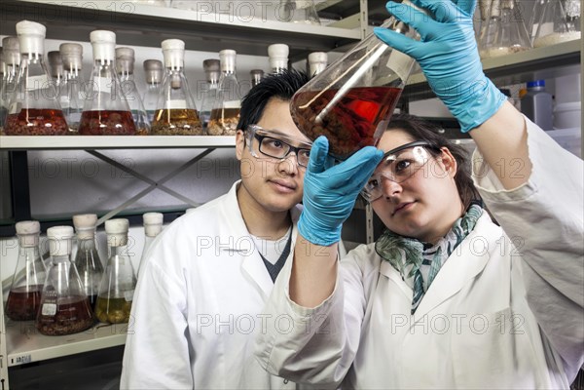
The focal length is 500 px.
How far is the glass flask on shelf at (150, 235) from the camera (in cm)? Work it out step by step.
Endpoints: (143, 214), (138, 273)
Real size ≈ 17.3 cm
Size in pixels = √((143 - 138)² + (273 - 214)²) = 59 px
Depth = focal length · real size / size in pixels = 500 · 17.3 / 59 = 146.6 cm
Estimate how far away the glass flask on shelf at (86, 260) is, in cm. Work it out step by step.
Endpoints: (82, 214), (93, 308)
Real size ≈ 27.6 cm
Size in pixels = √((93 - 82)² + (308 - 214)²) = 95 px
Depth = focal length · real size / size in pixels = 500 · 27.6 / 95 = 145.3 cm
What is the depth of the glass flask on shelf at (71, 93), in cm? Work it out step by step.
Endpoints: (71, 42), (71, 133)
Real size ≈ 24.6 cm
Size in pixels = 133 - 42 = 91 px
Depth = focal length · real size / size in pixels = 500 · 24.6 / 91 = 135.2 cm
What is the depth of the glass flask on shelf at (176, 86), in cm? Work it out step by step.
Endpoints: (177, 38), (176, 135)
Real size ≈ 27.3 cm
Size in pixels = √((177 - 176)² + (135 - 38)²) = 97 px
Depth = focal length · real size / size in pixels = 500 · 27.3 / 97 = 140.7 cm
